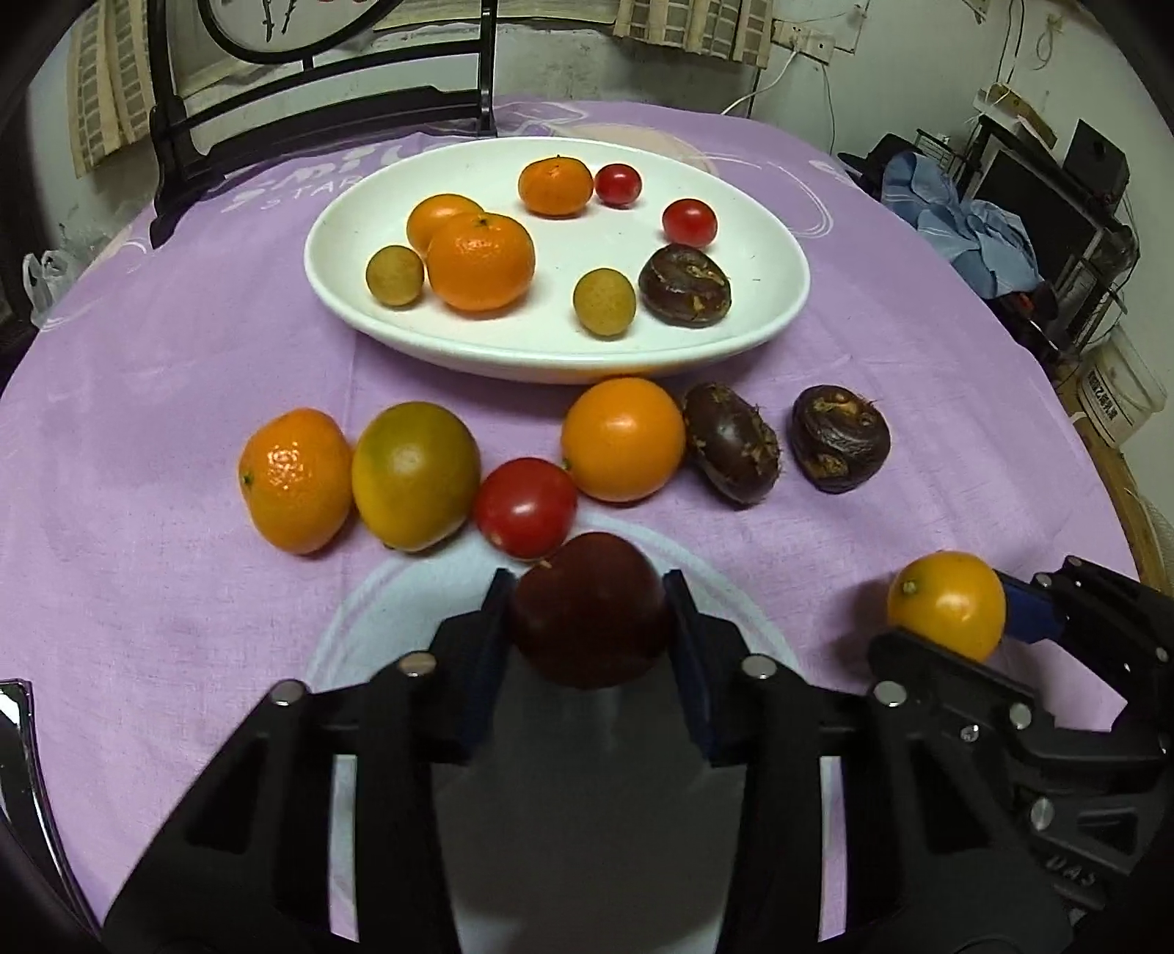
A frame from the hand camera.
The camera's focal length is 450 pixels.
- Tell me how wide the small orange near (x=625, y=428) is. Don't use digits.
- Four centimetres
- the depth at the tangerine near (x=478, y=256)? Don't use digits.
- Sixteen centimetres
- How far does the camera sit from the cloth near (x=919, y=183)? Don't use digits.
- Seventy centimetres
